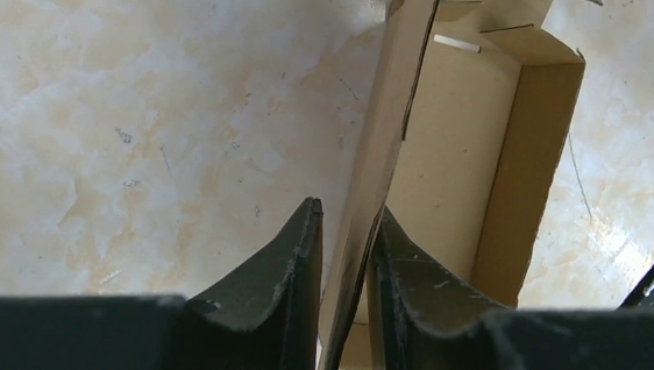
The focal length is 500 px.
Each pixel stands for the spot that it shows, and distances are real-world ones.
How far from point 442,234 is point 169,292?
15.8 cm

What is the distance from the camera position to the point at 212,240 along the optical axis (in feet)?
0.924

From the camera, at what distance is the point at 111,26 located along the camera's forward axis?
253 mm

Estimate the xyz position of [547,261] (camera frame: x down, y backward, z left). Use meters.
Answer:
(0.049, -0.321, -0.141)

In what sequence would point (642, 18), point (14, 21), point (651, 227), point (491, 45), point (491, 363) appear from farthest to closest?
1. point (651, 227)
2. point (642, 18)
3. point (491, 45)
4. point (14, 21)
5. point (491, 363)

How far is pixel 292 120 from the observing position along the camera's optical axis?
27.7cm

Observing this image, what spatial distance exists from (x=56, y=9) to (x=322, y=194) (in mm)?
167

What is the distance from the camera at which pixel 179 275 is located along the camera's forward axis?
0.925 ft

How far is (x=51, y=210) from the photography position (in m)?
0.264

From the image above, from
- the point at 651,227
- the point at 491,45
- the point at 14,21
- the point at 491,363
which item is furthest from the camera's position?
the point at 651,227

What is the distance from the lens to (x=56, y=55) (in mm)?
251

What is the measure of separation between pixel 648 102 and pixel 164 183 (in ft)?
0.993

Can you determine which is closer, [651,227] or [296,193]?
[296,193]

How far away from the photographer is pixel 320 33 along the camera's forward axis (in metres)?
0.271

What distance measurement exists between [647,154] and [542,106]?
104mm

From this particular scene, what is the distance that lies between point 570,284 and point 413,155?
14.3 cm

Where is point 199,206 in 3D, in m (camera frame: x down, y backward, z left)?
(0.011, -0.277, 0.069)

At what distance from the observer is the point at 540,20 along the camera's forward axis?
28.7 centimetres

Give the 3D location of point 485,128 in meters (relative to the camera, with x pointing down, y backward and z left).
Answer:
(-0.033, -0.290, -0.093)

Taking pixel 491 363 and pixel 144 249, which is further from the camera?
pixel 144 249

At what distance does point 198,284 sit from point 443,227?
0.143 metres

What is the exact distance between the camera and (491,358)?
0.107ft
